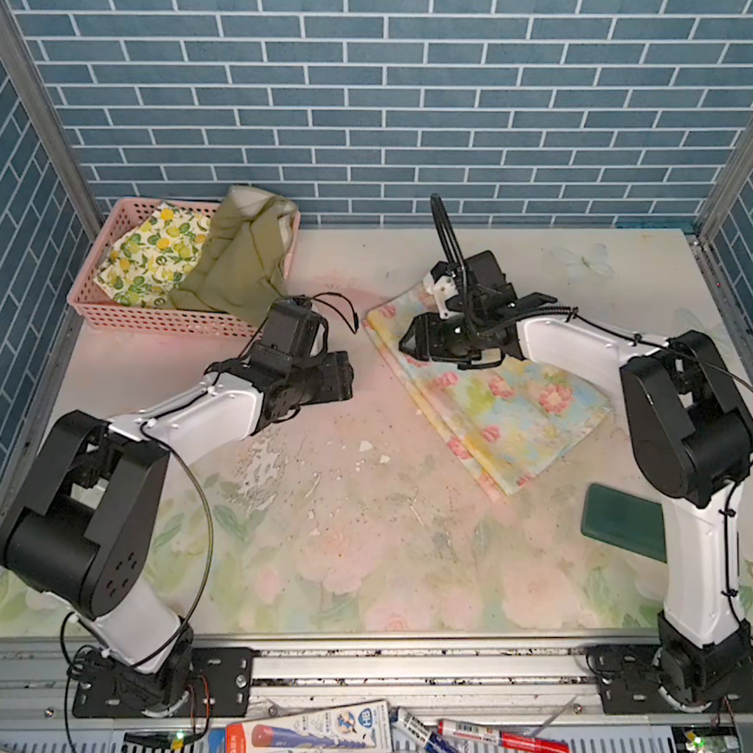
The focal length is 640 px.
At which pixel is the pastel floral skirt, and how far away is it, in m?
(513, 418), 0.966 m
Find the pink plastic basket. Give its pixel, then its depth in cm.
(192, 266), 114.9 cm
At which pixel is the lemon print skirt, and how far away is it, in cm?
(136, 256), 114.3 cm
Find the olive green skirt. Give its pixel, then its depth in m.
(242, 266), 1.075 m
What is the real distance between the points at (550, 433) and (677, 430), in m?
0.417
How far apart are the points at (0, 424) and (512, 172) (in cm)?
94.2
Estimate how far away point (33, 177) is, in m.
1.066
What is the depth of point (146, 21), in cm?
96.0
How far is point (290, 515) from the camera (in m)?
0.887
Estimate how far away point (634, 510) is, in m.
0.876
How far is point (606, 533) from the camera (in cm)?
86.2
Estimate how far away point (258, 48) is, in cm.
99.4
